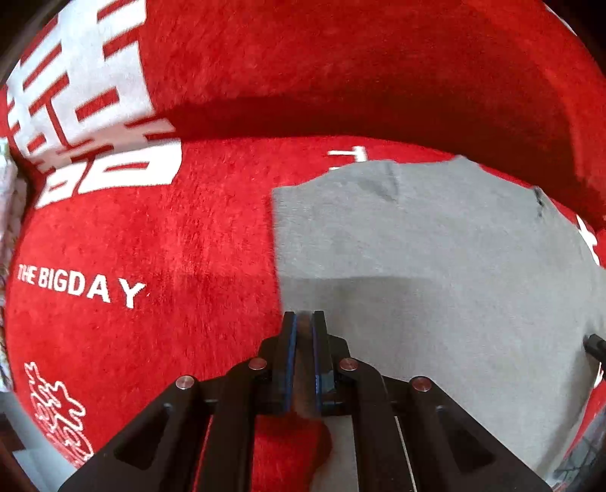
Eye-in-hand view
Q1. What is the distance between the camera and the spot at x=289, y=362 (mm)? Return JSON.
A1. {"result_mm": 83}

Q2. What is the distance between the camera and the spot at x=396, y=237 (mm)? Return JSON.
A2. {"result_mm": 160}

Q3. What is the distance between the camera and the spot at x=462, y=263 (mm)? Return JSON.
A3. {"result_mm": 156}

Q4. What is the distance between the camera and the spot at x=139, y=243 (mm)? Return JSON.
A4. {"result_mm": 183}

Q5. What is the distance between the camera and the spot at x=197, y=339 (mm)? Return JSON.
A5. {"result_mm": 152}

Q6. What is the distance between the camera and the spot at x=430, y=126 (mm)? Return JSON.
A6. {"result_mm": 182}

